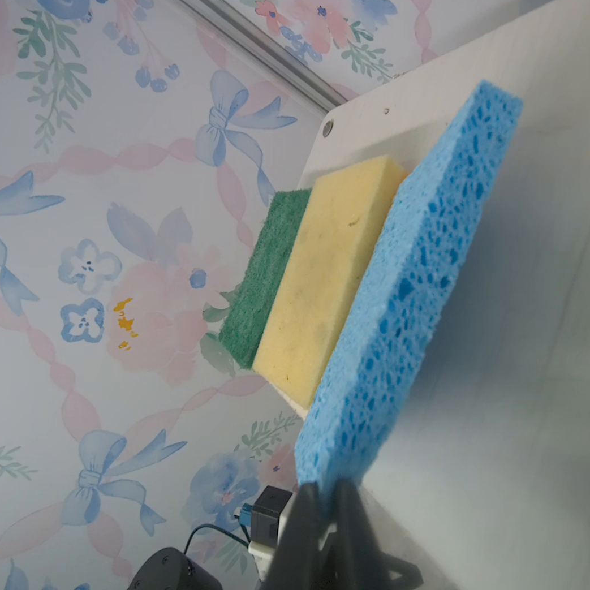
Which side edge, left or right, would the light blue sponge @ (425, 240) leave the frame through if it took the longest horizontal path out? left
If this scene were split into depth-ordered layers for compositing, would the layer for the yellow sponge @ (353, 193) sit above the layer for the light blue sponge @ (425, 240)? no
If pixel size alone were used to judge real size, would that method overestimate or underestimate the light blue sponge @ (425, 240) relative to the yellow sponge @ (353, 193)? overestimate
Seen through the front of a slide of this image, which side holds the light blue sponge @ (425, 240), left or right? right
